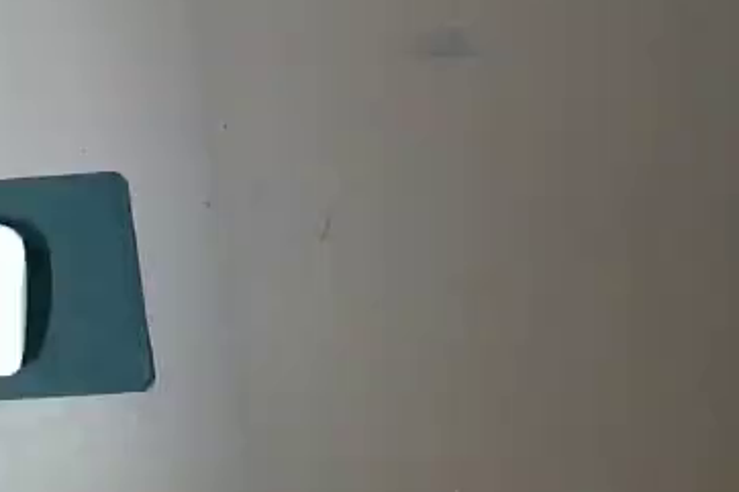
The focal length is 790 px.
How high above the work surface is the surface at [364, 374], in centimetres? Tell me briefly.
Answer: Its height is 0.0 centimetres.
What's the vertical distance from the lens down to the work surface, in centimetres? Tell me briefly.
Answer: It's 55.7 centimetres up.
